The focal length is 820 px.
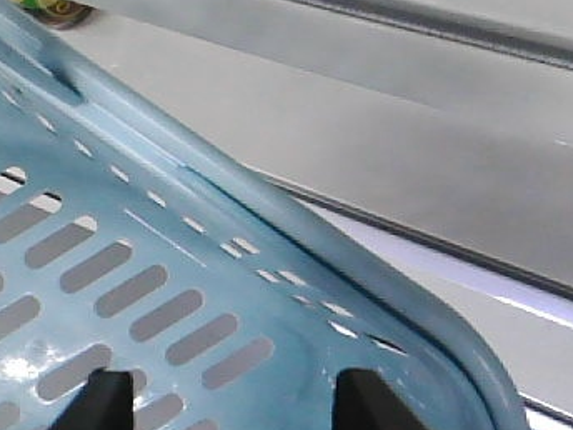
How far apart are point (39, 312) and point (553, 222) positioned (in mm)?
325

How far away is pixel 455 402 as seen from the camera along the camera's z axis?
7.43 inches

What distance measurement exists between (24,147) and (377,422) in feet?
0.771

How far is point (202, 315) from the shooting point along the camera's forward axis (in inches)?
12.35

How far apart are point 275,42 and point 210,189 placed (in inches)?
5.20

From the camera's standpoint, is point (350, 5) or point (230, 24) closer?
point (350, 5)

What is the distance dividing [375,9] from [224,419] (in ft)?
0.526

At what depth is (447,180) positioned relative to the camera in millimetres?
536

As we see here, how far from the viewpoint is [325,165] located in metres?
0.560

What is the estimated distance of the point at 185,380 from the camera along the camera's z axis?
31.4cm

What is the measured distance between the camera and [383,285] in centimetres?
16.6

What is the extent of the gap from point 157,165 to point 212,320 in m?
0.161

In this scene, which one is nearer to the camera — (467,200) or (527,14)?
(527,14)

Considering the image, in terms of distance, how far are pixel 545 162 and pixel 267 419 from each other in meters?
0.293

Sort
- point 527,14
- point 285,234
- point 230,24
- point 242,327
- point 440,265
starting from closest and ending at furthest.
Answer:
point 285,234
point 527,14
point 230,24
point 242,327
point 440,265

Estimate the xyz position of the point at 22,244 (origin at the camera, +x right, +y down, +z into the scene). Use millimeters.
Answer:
(-103, 11, 314)

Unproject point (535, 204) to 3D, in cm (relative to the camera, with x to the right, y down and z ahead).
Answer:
(15.2, -0.6, 51.8)

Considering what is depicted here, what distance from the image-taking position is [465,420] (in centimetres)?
19.9

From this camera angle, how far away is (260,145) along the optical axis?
22.66 inches

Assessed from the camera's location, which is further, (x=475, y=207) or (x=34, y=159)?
(x=475, y=207)

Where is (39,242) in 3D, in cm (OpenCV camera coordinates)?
(-9.6, 1.1, 31.3)

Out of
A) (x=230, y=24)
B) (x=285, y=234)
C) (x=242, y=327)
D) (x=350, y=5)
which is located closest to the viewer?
(x=285, y=234)

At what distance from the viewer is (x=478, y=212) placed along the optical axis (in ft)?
1.722
